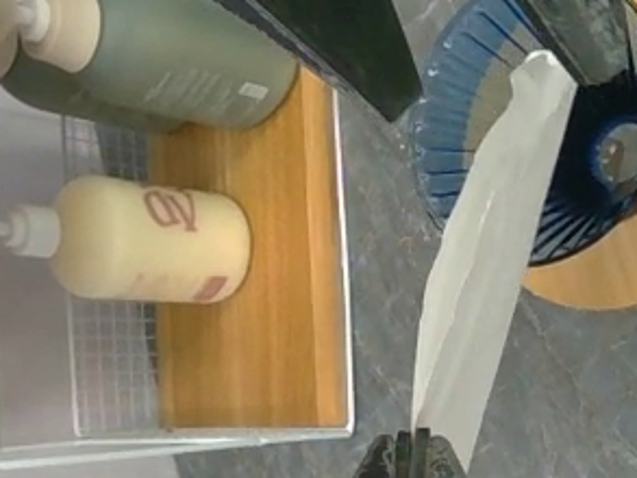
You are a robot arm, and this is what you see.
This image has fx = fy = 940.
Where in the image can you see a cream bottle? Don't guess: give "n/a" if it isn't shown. [140, 242]
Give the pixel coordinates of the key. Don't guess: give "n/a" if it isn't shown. n/a
